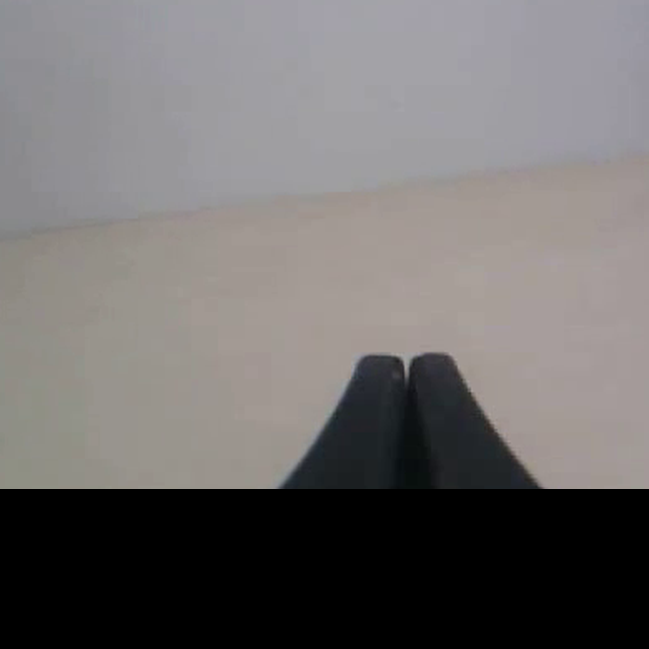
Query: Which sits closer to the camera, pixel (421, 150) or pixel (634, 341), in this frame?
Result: pixel (634, 341)
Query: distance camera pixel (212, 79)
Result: around 64.2 cm
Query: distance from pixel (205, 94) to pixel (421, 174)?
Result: around 19.2 cm
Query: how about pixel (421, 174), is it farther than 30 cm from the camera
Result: yes
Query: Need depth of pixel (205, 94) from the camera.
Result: around 64.9 cm
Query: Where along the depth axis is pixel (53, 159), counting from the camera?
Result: around 67.4 cm
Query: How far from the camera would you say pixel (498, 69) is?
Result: around 64.7 cm
